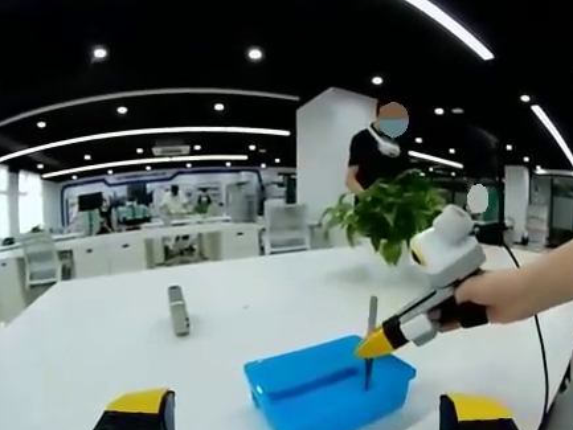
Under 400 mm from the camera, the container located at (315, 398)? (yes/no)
Yes

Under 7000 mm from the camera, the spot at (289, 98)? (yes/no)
Yes

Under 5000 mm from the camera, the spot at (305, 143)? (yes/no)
Yes

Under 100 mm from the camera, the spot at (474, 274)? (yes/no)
No

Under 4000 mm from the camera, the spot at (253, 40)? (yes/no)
Yes

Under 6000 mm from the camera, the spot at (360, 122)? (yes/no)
Yes

